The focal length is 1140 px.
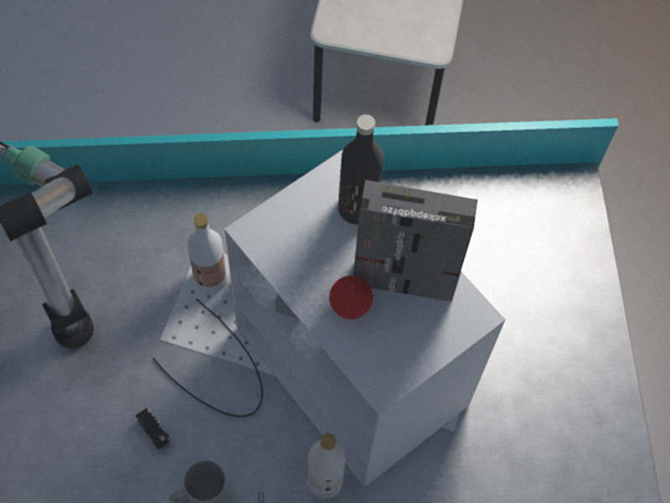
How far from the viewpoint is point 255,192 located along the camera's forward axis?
2.77 metres

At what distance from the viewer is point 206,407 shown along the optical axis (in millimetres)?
2523

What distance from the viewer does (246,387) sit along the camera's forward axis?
254.6 cm

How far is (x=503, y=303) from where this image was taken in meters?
2.65

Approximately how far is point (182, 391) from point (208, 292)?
0.787 feet

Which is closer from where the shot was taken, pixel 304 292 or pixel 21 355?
pixel 304 292

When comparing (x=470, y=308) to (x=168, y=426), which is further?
(x=168, y=426)

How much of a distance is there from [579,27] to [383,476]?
221.7 cm

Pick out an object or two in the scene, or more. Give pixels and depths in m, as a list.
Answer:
- mug (203, 484): 2.443 m

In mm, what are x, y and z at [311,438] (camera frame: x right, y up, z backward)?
(-52, -409, -2499)

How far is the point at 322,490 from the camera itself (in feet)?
7.82

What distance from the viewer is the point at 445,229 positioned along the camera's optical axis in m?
1.86

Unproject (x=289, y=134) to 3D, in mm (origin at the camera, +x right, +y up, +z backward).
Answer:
(-106, 271, -2645)

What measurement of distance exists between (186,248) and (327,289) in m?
0.68

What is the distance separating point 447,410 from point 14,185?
1.18 meters

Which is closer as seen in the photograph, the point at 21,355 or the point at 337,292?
the point at 337,292

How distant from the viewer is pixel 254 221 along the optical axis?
7.114 ft

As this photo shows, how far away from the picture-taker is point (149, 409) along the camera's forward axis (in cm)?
247.8
